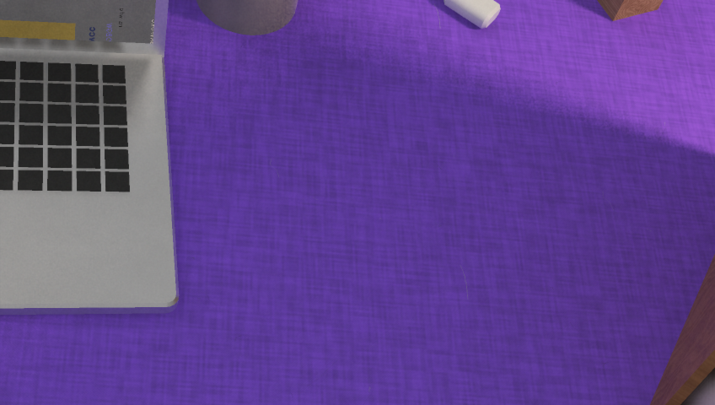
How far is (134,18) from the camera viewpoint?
91.4 centimetres

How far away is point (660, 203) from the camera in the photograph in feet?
3.187

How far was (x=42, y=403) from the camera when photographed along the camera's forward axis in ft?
2.534

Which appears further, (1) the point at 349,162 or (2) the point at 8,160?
(1) the point at 349,162

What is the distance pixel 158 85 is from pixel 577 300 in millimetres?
337

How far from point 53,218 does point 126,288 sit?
0.231ft

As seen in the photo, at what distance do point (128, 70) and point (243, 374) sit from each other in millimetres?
249

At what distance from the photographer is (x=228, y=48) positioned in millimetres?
969

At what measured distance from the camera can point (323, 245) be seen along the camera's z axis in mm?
883

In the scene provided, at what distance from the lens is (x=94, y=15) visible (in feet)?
2.975

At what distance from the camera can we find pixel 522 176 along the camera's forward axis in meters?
0.958

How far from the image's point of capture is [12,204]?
83.5cm

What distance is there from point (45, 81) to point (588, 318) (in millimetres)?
417

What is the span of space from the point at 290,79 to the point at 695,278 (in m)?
0.335

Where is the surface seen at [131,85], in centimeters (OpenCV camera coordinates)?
(-16.2, -8.4, 91.3)

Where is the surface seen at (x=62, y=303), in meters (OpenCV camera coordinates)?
(-0.185, 0.063, 0.801)

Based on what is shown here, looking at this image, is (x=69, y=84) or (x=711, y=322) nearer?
(x=711, y=322)

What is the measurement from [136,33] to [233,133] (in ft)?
0.330

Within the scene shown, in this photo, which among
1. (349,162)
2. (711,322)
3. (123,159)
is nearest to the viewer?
(711,322)

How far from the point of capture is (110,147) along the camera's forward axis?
87.8cm

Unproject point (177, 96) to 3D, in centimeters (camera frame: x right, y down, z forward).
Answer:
(-13.2, -7.7, 93.2)

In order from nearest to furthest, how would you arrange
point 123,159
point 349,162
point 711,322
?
1. point 711,322
2. point 123,159
3. point 349,162

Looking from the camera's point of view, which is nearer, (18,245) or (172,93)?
(18,245)
